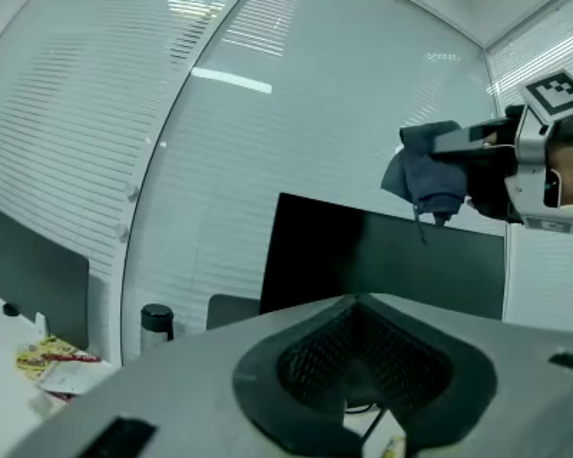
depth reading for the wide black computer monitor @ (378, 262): 0.368 m.
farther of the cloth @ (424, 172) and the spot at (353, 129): The spot at (353, 129).
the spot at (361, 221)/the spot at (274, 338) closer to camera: The spot at (274, 338).
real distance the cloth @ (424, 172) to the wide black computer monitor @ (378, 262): 0.208 m.
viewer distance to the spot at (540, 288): 0.459 m.
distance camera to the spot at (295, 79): 0.564 m.
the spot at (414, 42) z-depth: 0.603 m.
